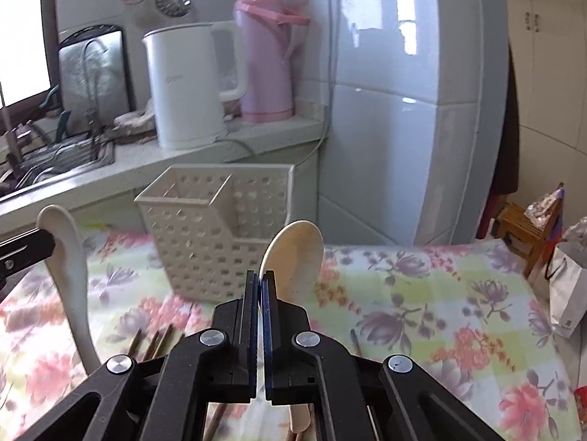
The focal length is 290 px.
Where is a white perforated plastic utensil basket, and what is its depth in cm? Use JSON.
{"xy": [213, 219], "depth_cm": 27.1}
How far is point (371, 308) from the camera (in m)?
0.317
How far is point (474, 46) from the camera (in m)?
0.389
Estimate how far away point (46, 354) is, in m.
0.267
